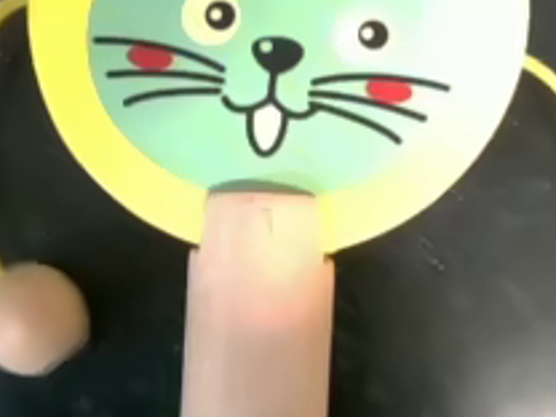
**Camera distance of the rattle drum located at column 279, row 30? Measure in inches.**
3.4 inches

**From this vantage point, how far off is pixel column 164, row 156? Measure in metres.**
0.087 metres

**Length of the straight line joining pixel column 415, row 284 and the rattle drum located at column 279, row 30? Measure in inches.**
1.3 inches

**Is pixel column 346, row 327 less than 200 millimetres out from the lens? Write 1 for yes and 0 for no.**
1

